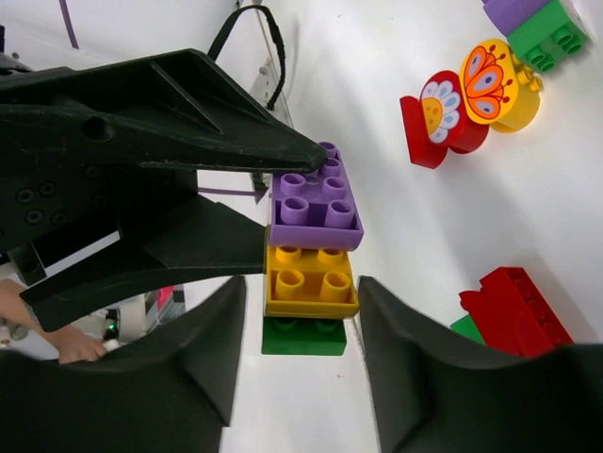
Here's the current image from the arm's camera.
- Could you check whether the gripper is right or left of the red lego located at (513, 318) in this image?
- left
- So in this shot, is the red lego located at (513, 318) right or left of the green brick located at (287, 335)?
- right
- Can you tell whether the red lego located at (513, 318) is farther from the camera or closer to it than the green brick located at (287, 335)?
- farther
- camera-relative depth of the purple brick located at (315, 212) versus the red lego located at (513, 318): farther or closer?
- closer
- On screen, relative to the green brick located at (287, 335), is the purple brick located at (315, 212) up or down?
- up
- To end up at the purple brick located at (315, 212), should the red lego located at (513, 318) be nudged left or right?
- left
